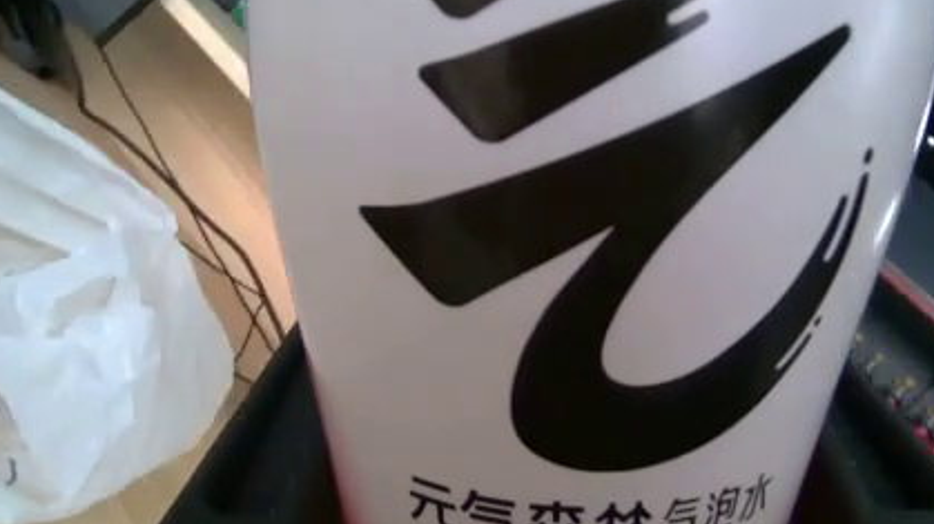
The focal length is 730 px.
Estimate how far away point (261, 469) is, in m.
0.09
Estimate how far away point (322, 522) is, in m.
0.09
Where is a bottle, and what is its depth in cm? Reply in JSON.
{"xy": [591, 108], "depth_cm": 5.5}
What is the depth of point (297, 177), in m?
0.07
